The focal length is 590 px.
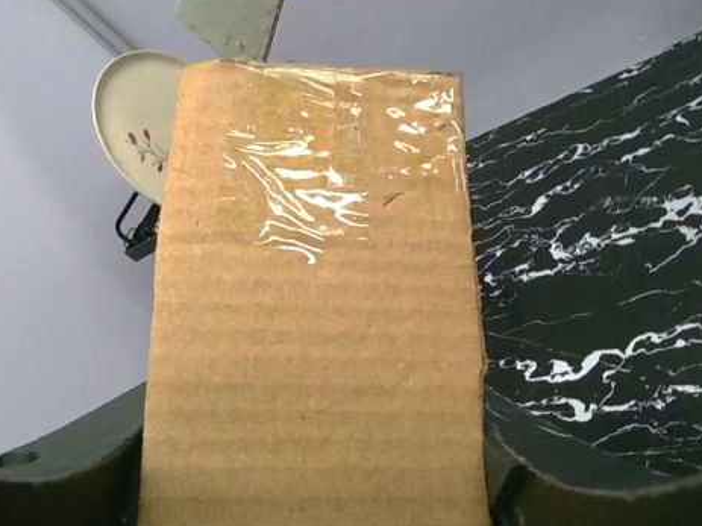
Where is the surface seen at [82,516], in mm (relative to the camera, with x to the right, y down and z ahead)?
(-29, 27, 62)

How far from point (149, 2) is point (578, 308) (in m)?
0.709

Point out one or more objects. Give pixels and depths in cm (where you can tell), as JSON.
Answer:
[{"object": "box", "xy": [316, 397], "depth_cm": 8.4}, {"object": "clear tape", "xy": [334, 170]}, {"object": "blade", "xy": [225, 6], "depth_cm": 10.8}]

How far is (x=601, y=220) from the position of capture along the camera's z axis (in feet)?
1.954

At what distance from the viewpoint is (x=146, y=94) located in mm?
681

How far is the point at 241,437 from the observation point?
81 millimetres

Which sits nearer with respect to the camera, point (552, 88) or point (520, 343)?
point (520, 343)

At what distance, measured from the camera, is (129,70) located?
2.198 feet

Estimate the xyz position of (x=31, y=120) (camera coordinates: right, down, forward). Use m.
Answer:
(-0.416, -0.185, 0.757)

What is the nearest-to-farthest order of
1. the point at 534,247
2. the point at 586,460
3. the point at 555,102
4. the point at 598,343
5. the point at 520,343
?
the point at 586,460 → the point at 598,343 → the point at 520,343 → the point at 534,247 → the point at 555,102

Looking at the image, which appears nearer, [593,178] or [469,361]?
[469,361]

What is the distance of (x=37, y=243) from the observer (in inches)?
28.30

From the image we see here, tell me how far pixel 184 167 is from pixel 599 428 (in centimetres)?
45.7

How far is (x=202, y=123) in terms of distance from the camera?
0.098 metres

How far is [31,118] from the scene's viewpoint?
0.757 meters

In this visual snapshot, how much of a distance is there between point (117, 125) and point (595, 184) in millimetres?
518

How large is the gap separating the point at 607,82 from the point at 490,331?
35.3 cm

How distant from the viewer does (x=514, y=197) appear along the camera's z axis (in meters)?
0.706
